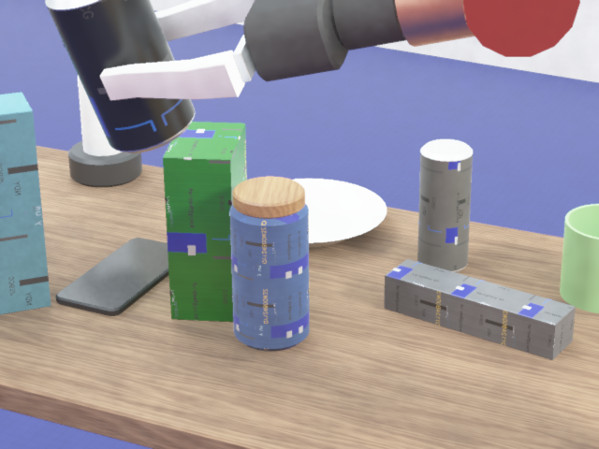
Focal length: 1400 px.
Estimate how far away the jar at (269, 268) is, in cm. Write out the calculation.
Real size ≈ 16.3 cm
Edges: (269, 177), (270, 351)
Apparent size = √((270 - 269)² + (351 - 177)²) = 174 px
Distance = focal length · real size / apparent size = 1400 · 16.3 / 174 = 131.1 cm
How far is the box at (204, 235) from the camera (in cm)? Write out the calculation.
Real size ≈ 19.4 cm
Edges: (204, 123), (204, 320)
Apparent size = 320 - 123 = 197 px
Distance = focal length · real size / apparent size = 1400 · 19.4 / 197 = 137.9 cm
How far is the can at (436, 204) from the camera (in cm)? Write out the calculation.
Real size ≈ 5.2 cm
Edges: (419, 204), (470, 206)
Apparent size = √((470 - 419)² + (206 - 204)²) = 51 px
Distance = focal length · real size / apparent size = 1400 · 5.2 / 51 = 142.7 cm
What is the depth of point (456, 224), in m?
1.442
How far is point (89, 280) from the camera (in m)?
1.446
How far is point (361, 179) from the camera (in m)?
4.084
